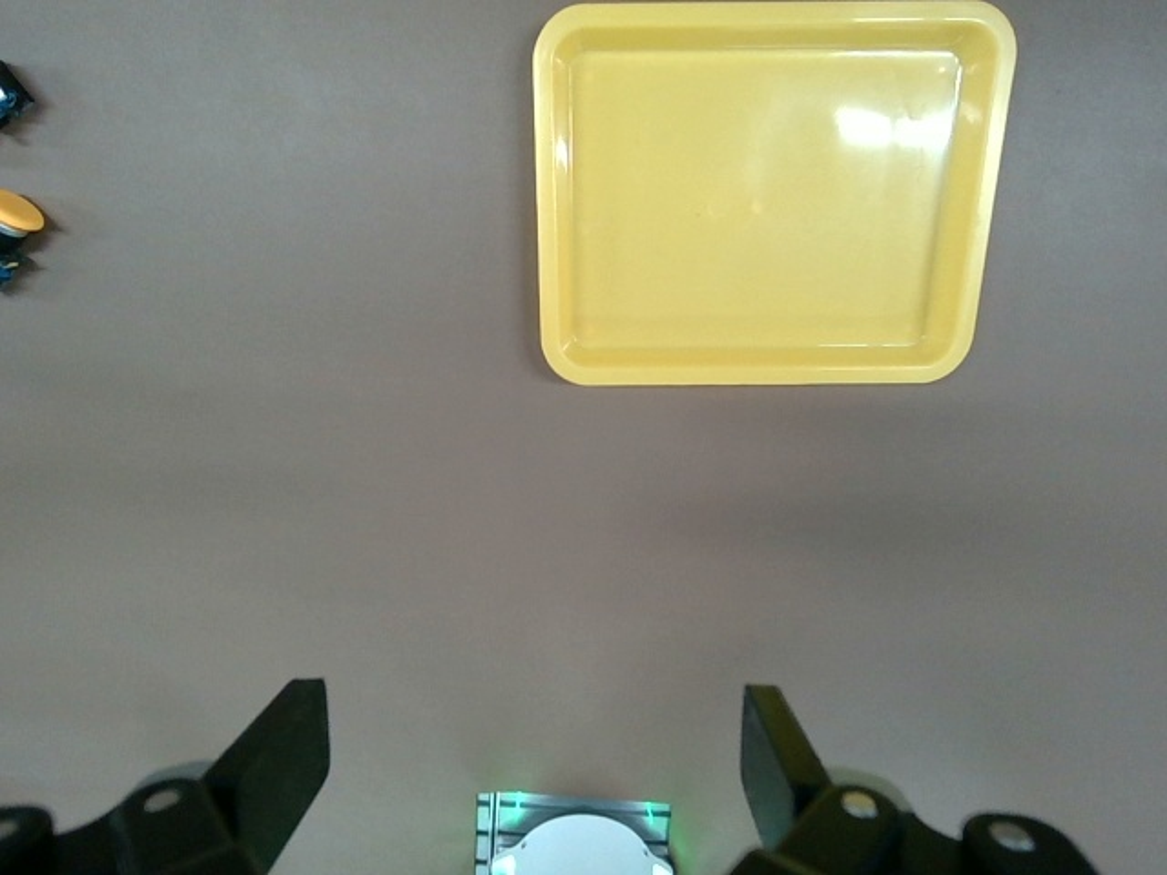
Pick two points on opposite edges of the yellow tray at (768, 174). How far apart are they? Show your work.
Physical span ≈ 33.4 cm
Edge pixels: (539, 195), (993, 190)
Apparent span = √((993 − 539)² + (195 − 190)²) = 454 px
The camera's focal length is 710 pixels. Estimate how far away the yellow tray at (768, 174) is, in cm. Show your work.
Depth = focal length × physical span ÷ apparent span = 710 × 33.4 ÷ 454 = 52.2 cm
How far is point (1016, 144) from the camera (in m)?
0.526
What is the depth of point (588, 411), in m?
0.589
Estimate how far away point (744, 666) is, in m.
0.663
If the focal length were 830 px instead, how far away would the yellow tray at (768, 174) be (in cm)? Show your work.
Depth = focal length × physical span ÷ apparent span = 830 × 33.4 ÷ 454 = 61.1 cm
